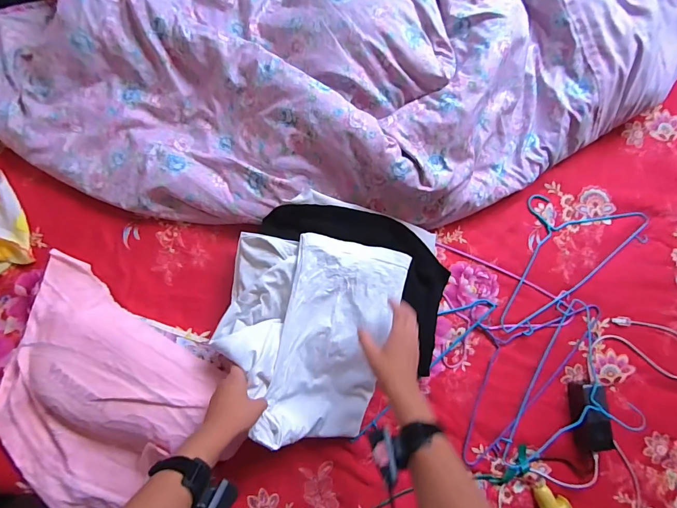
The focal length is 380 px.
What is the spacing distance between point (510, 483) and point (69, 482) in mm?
797

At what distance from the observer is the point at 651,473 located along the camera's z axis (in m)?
0.764

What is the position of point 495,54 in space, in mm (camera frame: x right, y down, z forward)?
(288, -365, 688)

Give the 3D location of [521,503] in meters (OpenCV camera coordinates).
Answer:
(0.366, 0.497, 0.745)

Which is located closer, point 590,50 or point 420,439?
point 420,439

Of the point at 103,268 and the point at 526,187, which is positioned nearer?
the point at 103,268

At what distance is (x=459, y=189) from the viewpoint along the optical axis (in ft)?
2.415

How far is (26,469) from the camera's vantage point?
0.636m

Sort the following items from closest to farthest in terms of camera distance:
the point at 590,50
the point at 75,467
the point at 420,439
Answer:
the point at 420,439, the point at 75,467, the point at 590,50

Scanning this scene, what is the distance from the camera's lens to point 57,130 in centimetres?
70.9

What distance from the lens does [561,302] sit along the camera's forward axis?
31.90 inches

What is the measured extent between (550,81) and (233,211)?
708mm

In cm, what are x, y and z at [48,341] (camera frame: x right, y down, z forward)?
(-48.4, 14.6, 65.2)

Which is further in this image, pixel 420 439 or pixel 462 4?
pixel 462 4

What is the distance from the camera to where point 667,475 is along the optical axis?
76.4 centimetres

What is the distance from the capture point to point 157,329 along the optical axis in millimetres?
701

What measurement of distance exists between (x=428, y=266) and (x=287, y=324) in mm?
299

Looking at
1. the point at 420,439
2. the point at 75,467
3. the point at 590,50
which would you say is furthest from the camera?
the point at 590,50

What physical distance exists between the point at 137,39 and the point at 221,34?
0.158 metres

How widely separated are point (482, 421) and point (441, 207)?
0.441 m

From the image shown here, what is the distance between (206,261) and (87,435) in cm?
34.3

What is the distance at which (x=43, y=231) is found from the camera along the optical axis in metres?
0.701

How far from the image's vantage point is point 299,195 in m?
0.690
